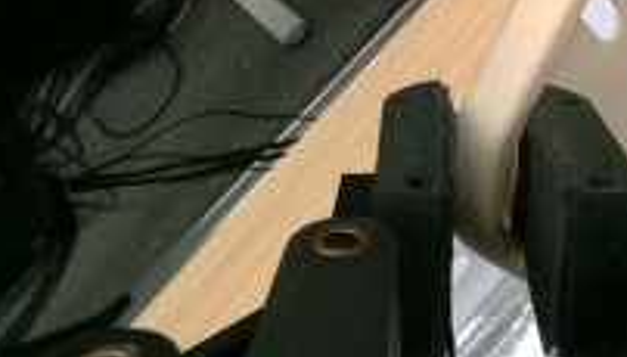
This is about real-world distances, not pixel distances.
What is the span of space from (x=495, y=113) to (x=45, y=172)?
1.61 m

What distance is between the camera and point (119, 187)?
4.996ft

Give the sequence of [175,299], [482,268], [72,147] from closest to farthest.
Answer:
[482,268]
[175,299]
[72,147]

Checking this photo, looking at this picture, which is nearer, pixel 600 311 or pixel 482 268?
pixel 600 311

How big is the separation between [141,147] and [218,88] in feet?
0.70

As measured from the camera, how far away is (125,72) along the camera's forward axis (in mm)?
1682

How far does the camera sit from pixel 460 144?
0.339ft

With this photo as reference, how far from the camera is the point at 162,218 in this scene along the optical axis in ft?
4.64

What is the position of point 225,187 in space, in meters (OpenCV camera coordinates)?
(-0.164, 0.016, 1.367)

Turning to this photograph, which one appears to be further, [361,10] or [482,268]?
[361,10]

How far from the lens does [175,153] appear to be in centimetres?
148.0

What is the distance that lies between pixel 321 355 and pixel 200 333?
0.41 meters

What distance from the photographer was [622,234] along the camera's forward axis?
0.251ft

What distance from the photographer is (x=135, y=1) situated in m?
1.78

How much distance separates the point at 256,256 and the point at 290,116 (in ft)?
3.01

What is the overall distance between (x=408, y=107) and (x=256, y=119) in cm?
129.8

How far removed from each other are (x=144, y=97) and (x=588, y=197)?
1597 mm

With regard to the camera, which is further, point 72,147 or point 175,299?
point 72,147

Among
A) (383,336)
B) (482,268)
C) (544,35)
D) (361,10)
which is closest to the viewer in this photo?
(383,336)

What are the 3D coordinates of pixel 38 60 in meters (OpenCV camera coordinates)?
(-0.630, -0.280, 1.705)

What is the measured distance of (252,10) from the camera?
4.911ft

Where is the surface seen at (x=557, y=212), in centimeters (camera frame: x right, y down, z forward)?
(3.0, 0.4, 8.1)

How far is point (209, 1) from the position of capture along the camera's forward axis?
1641 mm
